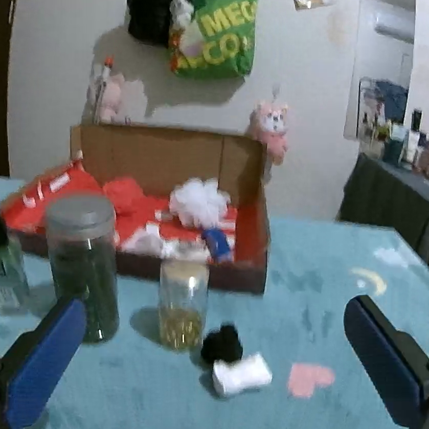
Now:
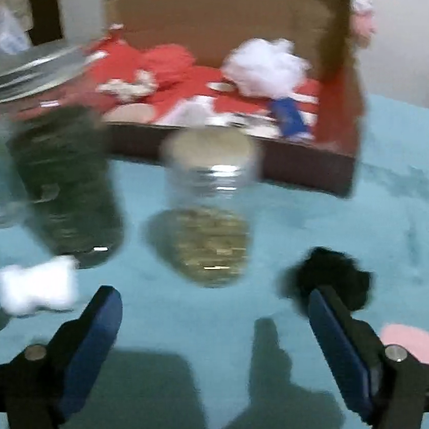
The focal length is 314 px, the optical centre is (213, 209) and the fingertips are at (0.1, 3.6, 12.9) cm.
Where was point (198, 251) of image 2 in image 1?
[173, 331]
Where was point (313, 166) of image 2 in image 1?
[235, 277]
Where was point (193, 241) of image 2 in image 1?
[170, 325]
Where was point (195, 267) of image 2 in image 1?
[171, 341]
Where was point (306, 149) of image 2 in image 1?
[229, 266]
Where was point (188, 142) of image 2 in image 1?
[170, 270]
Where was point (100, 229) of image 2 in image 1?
[108, 319]
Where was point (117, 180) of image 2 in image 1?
[116, 289]
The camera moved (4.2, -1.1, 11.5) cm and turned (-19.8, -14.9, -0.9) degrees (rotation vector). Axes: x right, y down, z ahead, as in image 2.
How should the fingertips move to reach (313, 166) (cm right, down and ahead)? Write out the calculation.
In image 1: (235, 277)
Lens distortion: small
Without the rotation = (235, 277) rotated by (19.8, 14.9, 0.9) degrees = (320, 168)
Parallax in x = 320 - 313 = 7 px, too small to triangulate
Depth by eye ~ 21.0 cm
Right of the camera ~ 6.9 cm
Down from the camera ~ -3.0 cm
From the fingertips = (right, down, depth) - fingertips = (6.9, -3.0, 21.0) - (0.1, 3.6, 12.9) = (6.8, -6.6, 8.1) cm
If I closed now, would that point be between the fingertips? no
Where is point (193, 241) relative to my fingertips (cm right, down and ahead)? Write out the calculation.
In image 1: (170, 325)
Lens distortion: too large to triangulate
Depth by eye ~ 15.7 cm
Right of the camera = (x - centre x) * depth / focal length = (193 - 213) * 15.7 / 314 = -1.0 cm
Down from the camera = (y - centre y) * depth / focal length = (241 - 209) * 15.7 / 314 = 1.6 cm
From the fingertips = (right, down, depth) - fingertips = (-1.0, 1.6, 15.7) - (0.1, 3.6, 12.9) = (-1.1, -2.0, 2.8) cm
If I closed now, would that point be between the fingertips? no
